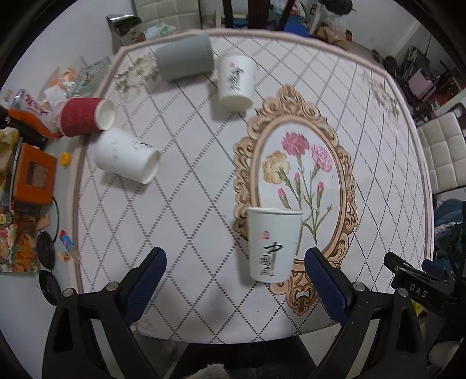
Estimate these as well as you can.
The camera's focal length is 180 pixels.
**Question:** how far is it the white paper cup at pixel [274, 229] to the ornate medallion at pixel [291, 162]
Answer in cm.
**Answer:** I'd say 13.2cm.

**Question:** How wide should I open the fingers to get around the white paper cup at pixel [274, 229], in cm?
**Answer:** 5.9cm

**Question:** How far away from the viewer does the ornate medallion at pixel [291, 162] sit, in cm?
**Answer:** The camera is 27.2cm from the ornate medallion at pixel [291, 162].

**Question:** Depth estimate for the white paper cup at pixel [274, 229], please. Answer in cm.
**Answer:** It's roughly 18.8cm from the lens.

